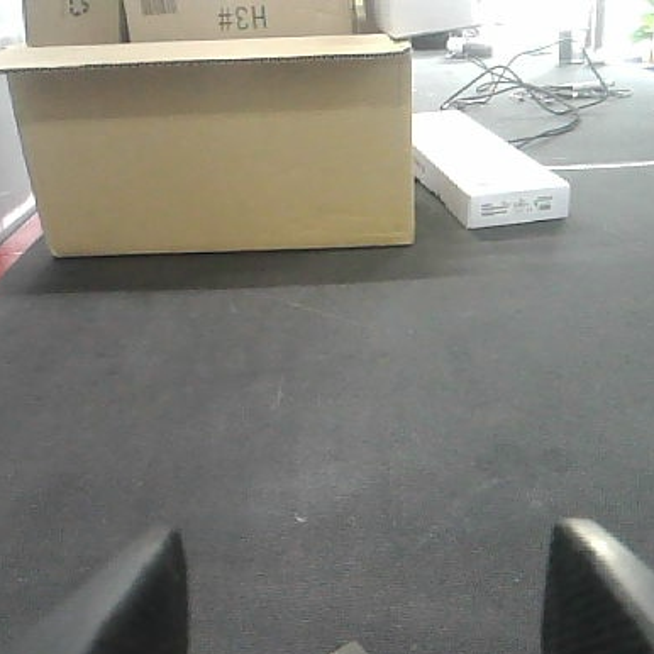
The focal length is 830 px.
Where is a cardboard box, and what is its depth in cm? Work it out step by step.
Pixel: (238, 144)
Endpoints: (24, 153), (408, 139)
Apparent size = √((408 - 24)² + (153 - 139)²) = 384 px
Real size ≈ 44.5 cm
Distance from the camera = focal length × real size / apparent size = 830 × 44.5 / 384 = 96.2 cm
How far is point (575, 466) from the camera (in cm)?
59.0
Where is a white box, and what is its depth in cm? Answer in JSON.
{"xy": [478, 173], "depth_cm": 115.8}
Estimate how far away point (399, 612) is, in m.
0.470
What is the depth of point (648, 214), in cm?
111.4
